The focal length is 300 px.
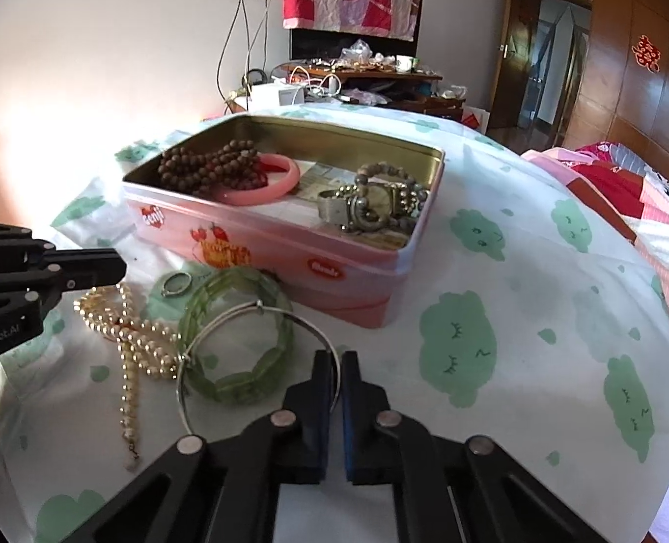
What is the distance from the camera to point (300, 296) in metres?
0.149

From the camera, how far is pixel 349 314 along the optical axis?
14.3 centimetres

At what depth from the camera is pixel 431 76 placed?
139.9cm

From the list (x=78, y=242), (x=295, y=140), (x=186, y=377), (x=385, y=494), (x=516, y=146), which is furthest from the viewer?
(x=516, y=146)

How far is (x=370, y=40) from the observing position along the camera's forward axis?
133.7 centimetres

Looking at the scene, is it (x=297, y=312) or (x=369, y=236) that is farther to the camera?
(x=369, y=236)

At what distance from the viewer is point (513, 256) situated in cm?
18.9

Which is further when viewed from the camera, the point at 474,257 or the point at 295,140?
the point at 295,140

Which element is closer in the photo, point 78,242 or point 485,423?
point 485,423

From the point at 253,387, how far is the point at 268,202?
0.483 ft

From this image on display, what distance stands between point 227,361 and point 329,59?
167.3 cm

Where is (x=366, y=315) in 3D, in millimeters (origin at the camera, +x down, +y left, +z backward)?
(20, -15, -140)

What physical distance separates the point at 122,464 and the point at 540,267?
269 mm

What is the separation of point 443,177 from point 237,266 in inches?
8.47

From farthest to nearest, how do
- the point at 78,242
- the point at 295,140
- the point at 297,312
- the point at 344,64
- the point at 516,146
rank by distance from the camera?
the point at 516,146
the point at 344,64
the point at 295,140
the point at 78,242
the point at 297,312

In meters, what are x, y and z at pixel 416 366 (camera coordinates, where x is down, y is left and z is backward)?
(0.043, -0.037, -0.128)

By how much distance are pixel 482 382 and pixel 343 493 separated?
0.079 m

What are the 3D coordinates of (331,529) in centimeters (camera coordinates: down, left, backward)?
(8.6, 0.1, -7.4)

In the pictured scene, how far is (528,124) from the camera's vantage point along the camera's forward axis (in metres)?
3.177

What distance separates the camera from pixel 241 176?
0.222 metres

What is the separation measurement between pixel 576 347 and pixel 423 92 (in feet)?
6.073

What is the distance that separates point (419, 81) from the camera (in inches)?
59.25

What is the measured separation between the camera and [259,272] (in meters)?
0.146
